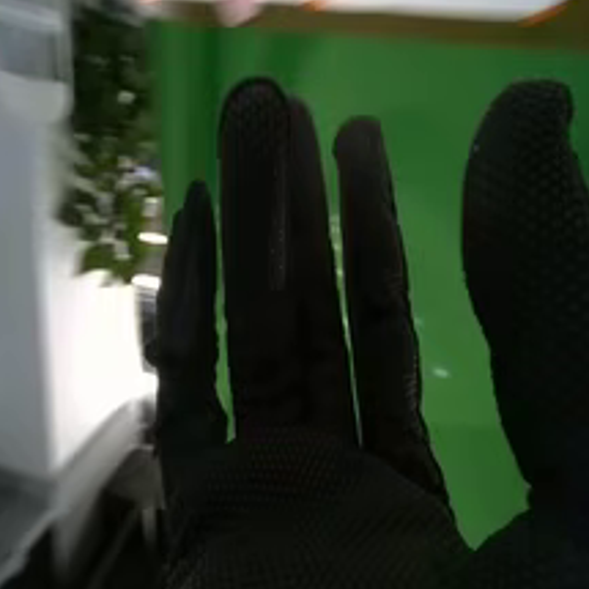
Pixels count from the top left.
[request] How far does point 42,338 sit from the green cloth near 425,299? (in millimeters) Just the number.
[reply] 2631
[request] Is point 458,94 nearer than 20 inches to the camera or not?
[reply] no
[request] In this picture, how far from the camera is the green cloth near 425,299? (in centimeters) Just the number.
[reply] 115.4
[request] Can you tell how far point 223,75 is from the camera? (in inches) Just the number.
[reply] 45.9
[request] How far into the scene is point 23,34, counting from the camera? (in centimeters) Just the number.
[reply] 188.4
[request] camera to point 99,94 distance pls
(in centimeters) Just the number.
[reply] 221.2
